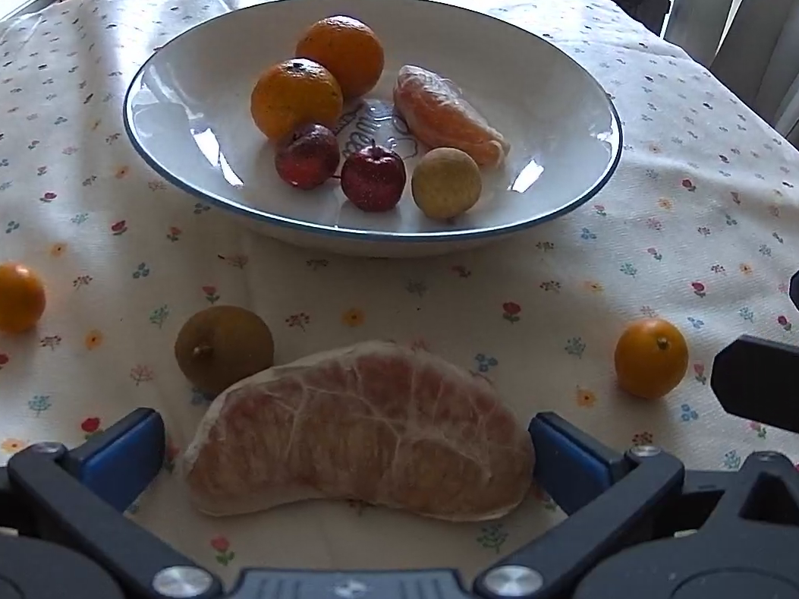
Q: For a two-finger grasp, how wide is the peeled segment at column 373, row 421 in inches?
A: Approximately 1.6 inches
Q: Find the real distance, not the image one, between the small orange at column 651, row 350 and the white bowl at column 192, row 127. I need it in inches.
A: Approximately 7.8 inches
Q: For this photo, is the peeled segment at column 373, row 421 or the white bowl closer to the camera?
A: The peeled segment
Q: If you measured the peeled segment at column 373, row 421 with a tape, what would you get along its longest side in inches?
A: Approximately 3.2 inches
